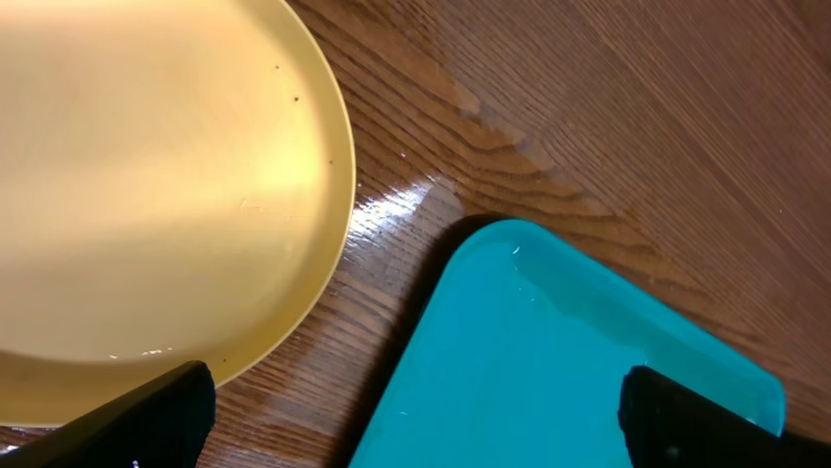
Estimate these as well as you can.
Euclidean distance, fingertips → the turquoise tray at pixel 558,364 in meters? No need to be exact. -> 0.22
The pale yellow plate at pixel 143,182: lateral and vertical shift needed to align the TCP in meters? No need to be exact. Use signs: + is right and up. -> (-0.11, 0.01)
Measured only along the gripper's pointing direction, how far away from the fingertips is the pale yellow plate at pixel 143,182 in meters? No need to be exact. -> 0.10
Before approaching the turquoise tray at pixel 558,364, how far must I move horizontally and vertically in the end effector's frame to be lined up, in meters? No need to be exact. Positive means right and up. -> (0.10, -0.13)
